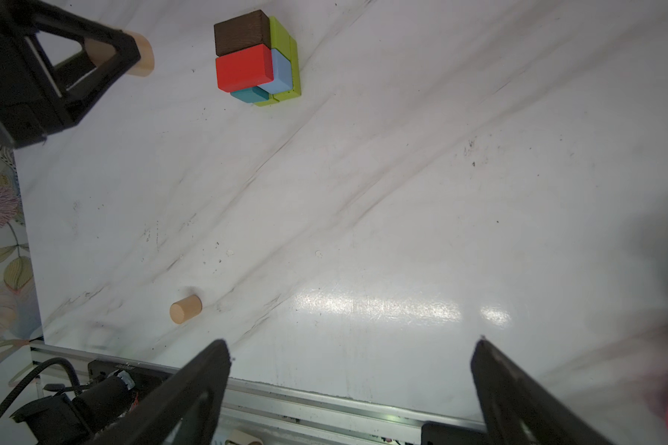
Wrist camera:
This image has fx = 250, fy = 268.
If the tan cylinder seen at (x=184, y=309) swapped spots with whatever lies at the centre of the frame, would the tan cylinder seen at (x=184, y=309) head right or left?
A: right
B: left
A
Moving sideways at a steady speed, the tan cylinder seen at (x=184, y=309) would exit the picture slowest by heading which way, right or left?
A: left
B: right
B
